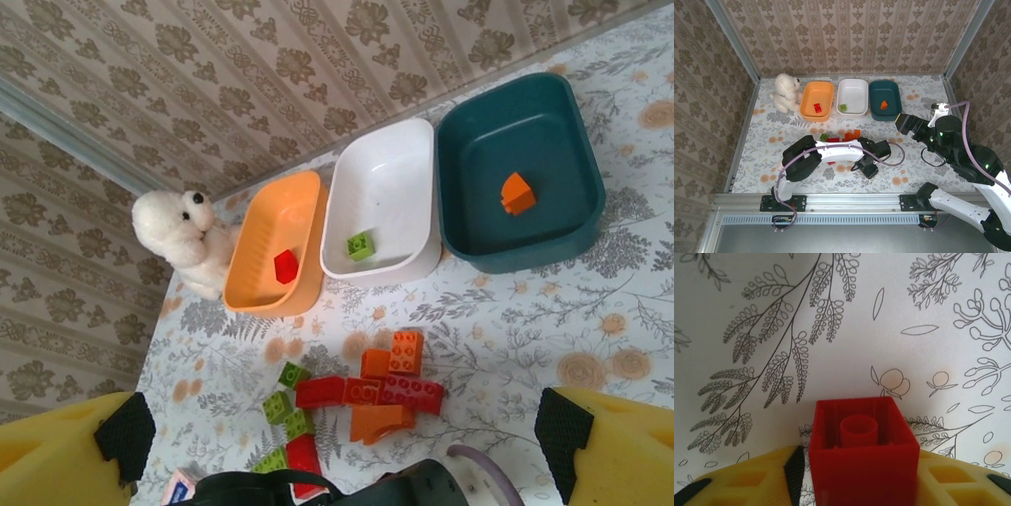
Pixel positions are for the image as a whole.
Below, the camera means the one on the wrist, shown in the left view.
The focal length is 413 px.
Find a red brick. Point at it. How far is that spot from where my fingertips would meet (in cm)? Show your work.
Where the fingertips would meet: pixel (345, 409), depth ≈ 9.3 cm
Red brick: pixel (286, 265), depth ≈ 65.8 cm
Forward = object depth - fingertip depth = 65.8 - 9.3 = 56.5 cm
Right of the fingertips ≈ -8.8 cm
Down from the fingertips ≈ -1.6 cm
Total distance = √(forward² + right² + down²) = √(56.5² + (-8.8)² + (-1.6)²) = 57.2 cm
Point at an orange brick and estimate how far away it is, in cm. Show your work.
Location: (517, 191)
Opposite edges: (506, 180), (524, 209)
Size in the image = √((524 - 506)² + (209 - 180)²) = 34 px
Physical size ≈ 4.1 cm
Distance = focal length · physical size / size in the image = 413 · 4.1 / 34 = 49.8 cm
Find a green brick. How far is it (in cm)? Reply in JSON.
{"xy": [361, 245], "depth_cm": 58.9}
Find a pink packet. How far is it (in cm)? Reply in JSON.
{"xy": [179, 486], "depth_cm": 56.8}
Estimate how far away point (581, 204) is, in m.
0.452
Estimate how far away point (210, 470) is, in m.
0.585
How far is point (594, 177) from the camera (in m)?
0.393
